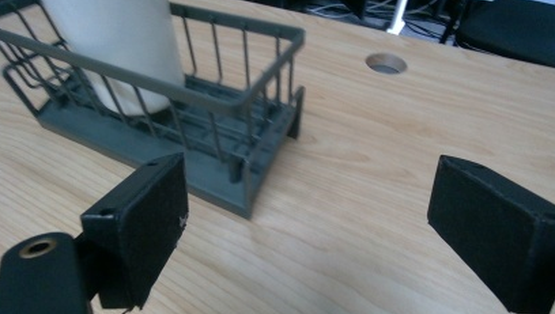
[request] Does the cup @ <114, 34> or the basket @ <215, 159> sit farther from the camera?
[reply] the basket
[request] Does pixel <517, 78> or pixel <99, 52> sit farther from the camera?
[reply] pixel <517, 78>
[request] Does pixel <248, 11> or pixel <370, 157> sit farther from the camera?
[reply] pixel <248, 11>
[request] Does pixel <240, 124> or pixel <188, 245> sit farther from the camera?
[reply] pixel <240, 124>
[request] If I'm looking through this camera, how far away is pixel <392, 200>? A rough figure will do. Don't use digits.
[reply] twenty-three centimetres
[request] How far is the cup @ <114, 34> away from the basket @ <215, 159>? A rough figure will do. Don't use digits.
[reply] ten centimetres
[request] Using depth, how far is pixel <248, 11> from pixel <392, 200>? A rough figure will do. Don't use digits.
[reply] thirty-eight centimetres
